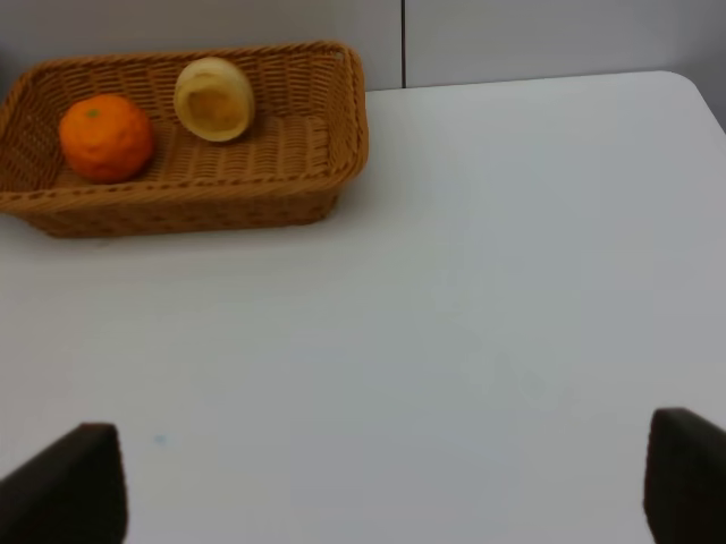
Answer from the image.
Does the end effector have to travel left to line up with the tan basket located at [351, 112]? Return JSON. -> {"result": true}
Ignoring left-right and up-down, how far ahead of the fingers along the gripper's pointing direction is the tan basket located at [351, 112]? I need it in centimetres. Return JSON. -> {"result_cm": 44.9}
